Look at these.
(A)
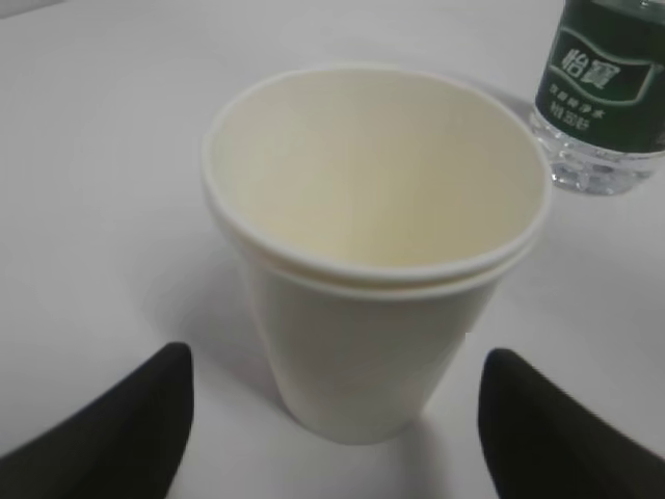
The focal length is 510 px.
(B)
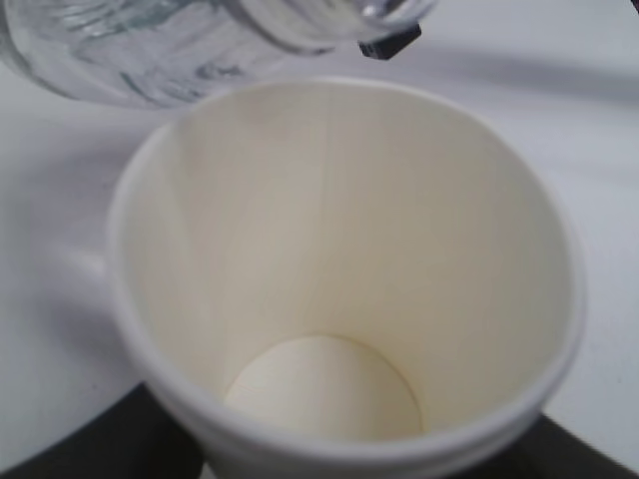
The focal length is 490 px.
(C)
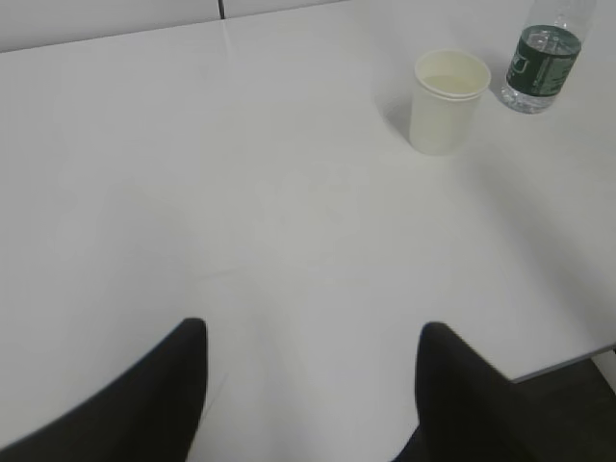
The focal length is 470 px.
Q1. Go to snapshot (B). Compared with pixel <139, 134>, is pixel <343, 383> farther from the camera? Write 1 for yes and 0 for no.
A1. 0

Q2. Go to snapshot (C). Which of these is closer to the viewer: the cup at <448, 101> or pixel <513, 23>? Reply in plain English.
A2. The cup at <448, 101> is nearer.

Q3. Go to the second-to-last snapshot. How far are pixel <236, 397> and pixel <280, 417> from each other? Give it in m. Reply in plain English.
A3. Straight line: 0.015 metres.

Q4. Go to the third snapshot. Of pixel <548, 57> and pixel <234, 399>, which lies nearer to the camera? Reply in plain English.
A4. The closer one is pixel <234, 399>.

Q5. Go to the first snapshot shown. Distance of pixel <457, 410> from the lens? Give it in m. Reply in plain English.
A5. 0.154 metres, roughly.

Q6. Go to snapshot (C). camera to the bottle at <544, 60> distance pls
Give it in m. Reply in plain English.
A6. It's about 0.484 metres away.

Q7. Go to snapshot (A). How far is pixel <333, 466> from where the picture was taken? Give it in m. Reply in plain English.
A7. Roughly 0.142 metres from the viewpoint.

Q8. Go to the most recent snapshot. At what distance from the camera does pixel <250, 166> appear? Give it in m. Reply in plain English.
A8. It's roughly 0.476 metres from the lens.

